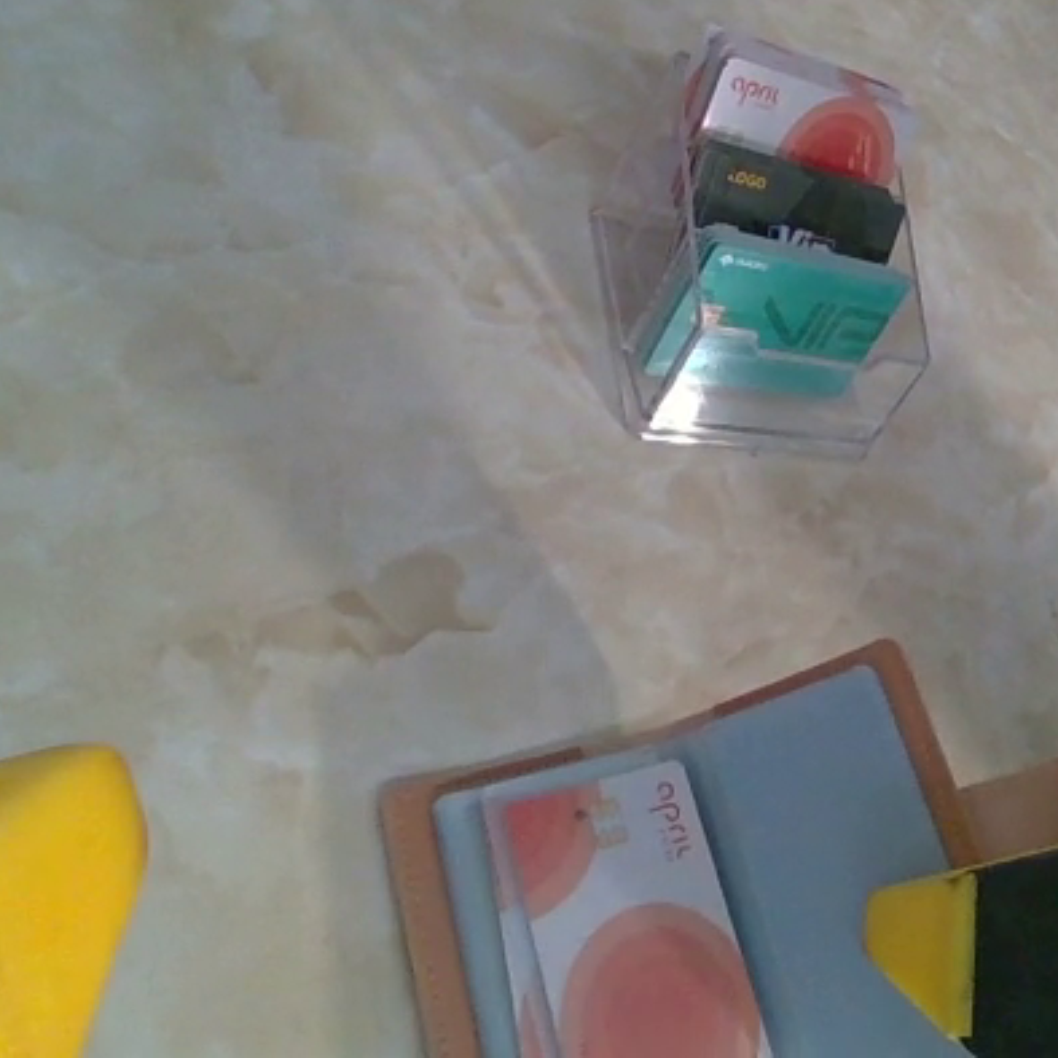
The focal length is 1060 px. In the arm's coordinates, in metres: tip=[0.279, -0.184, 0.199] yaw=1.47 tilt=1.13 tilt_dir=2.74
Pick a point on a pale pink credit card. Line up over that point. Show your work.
Pale pink credit card: at (640, 965)
Where the gripper would land: (205, 982)
Gap right in the picture: about 0.098 m
Gap up in the picture: about 0.009 m
Picture right, in the arm's axes = (cos(yaw), sin(yaw)) = (cos(1.47), sin(1.47)) = (0.101, 0.995)
Picture up, in the arm's axes = (-sin(yaw), cos(yaw)) = (-0.995, 0.101)
Move = gap right * picture right + gap up * picture up = 0.098 * (0.101, 0.995) + 0.009 * (-0.995, 0.101) = (0.001, 0.098) m
Target = tip + move = (0.279, -0.184) + (0.001, 0.098) = (0.280, -0.086) m
Length of the move = sqrt(0.001^2 + 0.098^2) = 0.098 m
Lined up before moving (within 0.02 m)? 0.098 >= 0.02, so no
